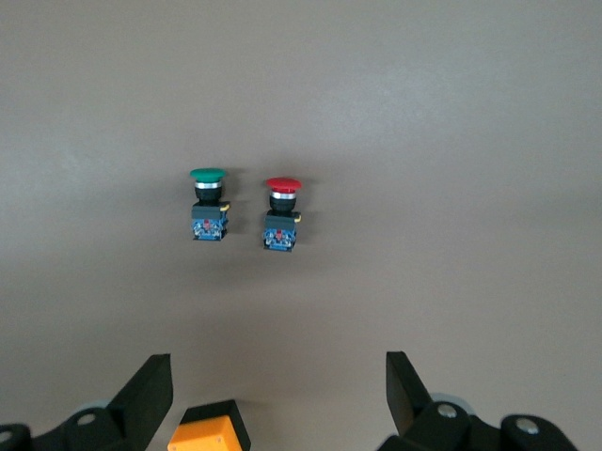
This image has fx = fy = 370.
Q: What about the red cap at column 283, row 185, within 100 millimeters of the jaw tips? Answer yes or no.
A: No
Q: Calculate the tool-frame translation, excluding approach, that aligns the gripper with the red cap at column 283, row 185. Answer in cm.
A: Shift 0.8 centimeters to the left and 7.7 centimeters up.
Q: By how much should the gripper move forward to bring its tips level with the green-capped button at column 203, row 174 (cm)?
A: 24.0 centimeters from the fingertips.
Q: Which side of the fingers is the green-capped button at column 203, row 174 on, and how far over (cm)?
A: I'd say 9.4 centimeters to the left.
